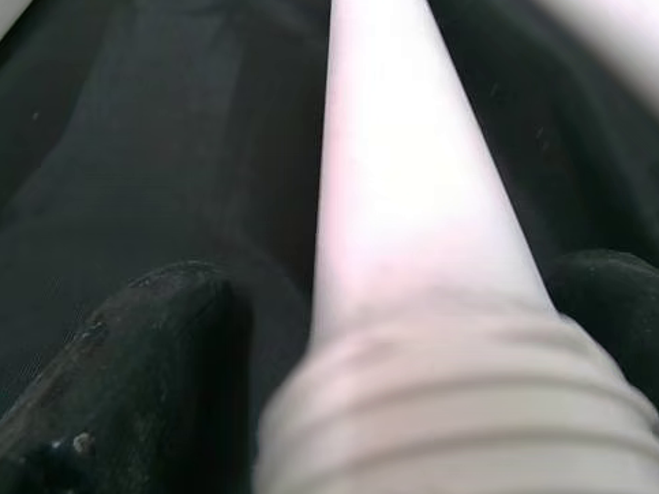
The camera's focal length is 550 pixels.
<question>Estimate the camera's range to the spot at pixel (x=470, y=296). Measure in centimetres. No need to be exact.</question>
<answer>about 7cm</answer>
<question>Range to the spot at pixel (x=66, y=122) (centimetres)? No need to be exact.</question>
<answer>about 16cm</answer>
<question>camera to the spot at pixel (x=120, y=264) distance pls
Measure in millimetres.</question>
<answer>about 118mm</answer>
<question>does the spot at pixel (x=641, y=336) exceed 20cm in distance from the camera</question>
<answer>no</answer>
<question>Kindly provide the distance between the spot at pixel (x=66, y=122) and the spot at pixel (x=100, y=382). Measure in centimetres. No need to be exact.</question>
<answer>about 12cm</answer>
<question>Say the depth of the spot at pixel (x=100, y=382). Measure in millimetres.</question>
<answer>about 62mm</answer>
